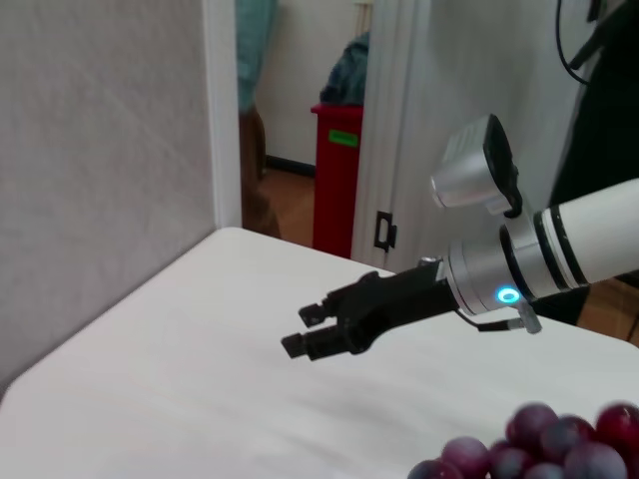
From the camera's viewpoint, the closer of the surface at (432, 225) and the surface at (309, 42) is the surface at (432, 225).
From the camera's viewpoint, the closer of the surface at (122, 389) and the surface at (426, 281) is the surface at (426, 281).
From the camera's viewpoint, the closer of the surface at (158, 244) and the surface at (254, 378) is the surface at (254, 378).
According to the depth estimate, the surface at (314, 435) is 0.605 metres from the camera.
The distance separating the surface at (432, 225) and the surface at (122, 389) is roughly 0.975 metres.
